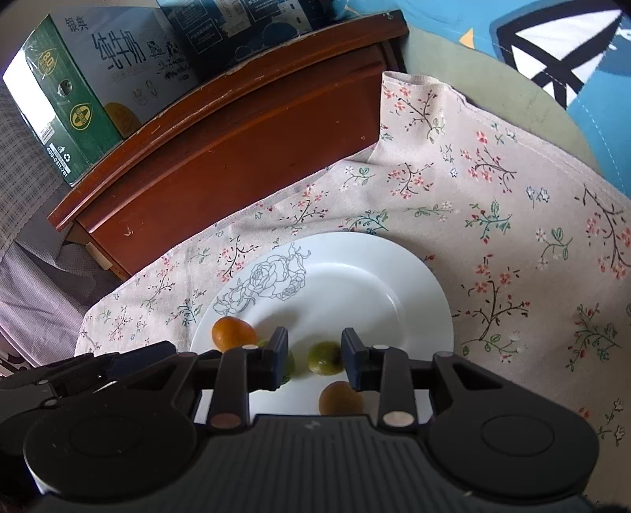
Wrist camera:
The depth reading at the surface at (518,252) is 0.178 m.
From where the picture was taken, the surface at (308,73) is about 0.245 m away.
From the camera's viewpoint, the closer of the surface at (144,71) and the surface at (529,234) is the surface at (529,234).
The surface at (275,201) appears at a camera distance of 0.339 m.
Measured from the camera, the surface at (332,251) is 0.244 m away.
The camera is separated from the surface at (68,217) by 0.274 m.
